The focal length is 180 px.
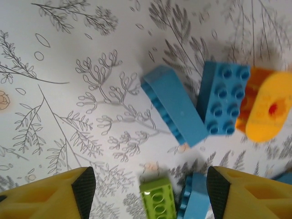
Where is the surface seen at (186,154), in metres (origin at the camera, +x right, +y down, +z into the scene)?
(0.040, 0.046, 0.183)

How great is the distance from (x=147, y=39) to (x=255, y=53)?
0.335ft

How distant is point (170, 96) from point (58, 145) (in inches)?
4.15

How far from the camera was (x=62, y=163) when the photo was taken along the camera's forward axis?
6.24 inches

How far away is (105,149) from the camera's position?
0.534 ft

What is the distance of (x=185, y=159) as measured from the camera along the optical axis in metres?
0.185

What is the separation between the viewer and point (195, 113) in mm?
133

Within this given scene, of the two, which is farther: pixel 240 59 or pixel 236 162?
pixel 236 162

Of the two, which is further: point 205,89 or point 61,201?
point 205,89

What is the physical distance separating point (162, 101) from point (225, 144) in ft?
0.348

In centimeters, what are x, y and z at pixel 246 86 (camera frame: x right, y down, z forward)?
(8.5, -2.0, 15.1)

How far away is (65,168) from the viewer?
161mm

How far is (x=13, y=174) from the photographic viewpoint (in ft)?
0.501

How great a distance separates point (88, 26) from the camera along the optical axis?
0.128 metres

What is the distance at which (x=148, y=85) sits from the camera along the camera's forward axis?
131 mm

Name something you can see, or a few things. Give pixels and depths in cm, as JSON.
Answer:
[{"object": "long blue brick", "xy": [174, 111], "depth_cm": 12.9}, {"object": "lime brick", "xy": [157, 200], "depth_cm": 18.0}, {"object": "studded blue brick", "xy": [226, 98], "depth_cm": 14.6}]

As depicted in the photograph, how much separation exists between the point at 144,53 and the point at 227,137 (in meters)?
0.122

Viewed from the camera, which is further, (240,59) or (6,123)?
(240,59)
